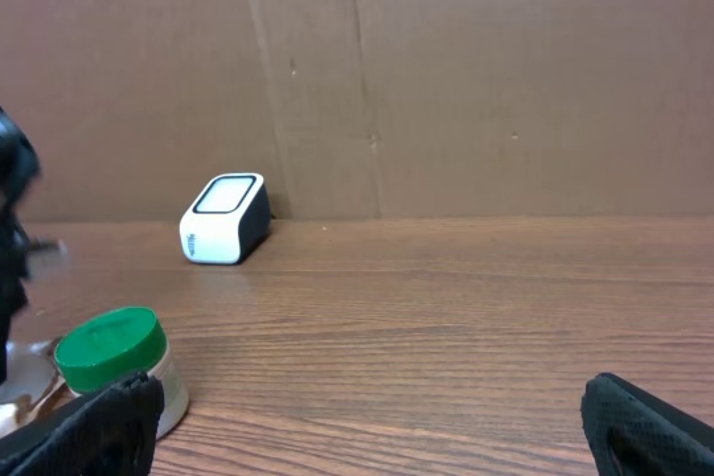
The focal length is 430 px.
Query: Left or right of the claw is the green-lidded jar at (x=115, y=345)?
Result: left
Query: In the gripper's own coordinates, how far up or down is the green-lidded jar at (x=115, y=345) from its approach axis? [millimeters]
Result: 120 mm down
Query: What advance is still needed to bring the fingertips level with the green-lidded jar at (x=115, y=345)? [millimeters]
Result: ~163 mm
